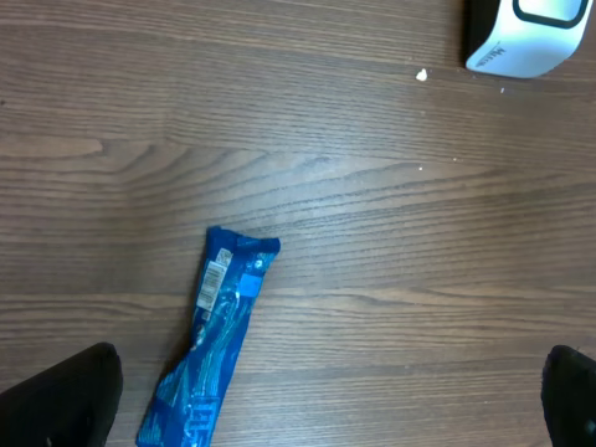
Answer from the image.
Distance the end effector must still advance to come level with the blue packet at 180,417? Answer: approx. 5.5 inches
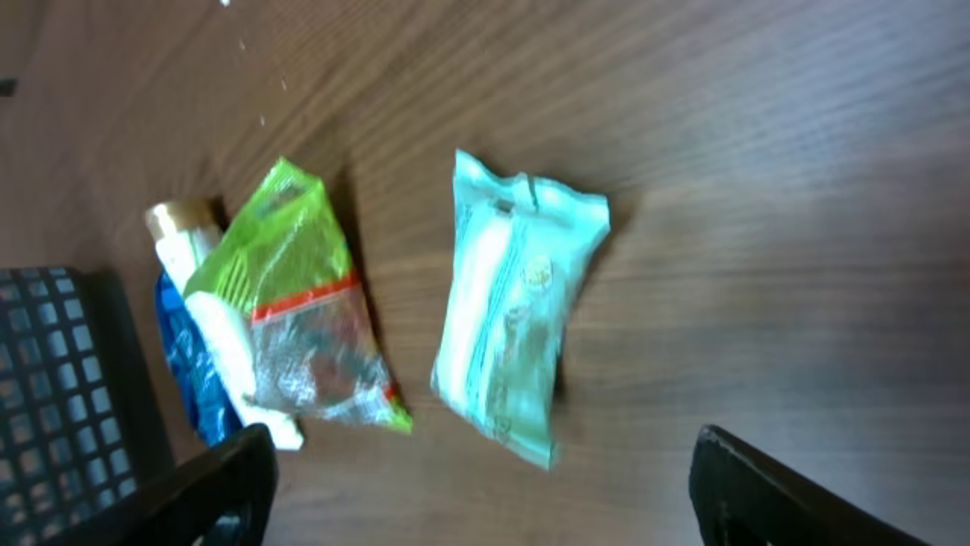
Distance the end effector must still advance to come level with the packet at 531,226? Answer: approx. 4.2 inches
